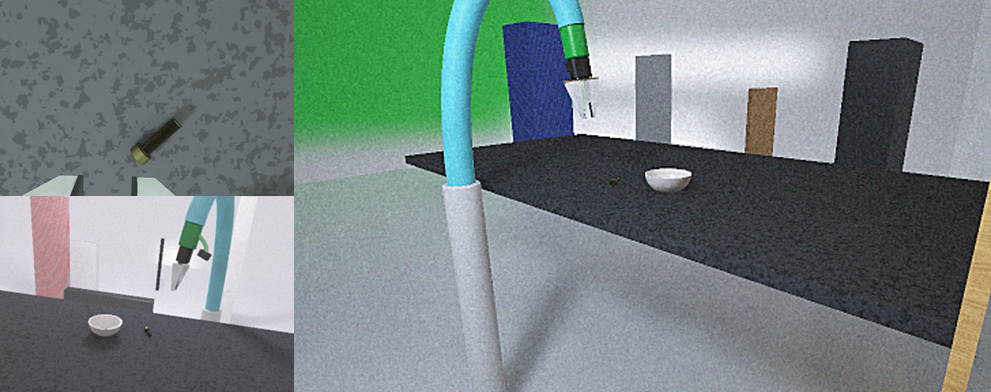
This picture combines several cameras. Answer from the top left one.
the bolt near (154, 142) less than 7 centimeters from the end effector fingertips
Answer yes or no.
No
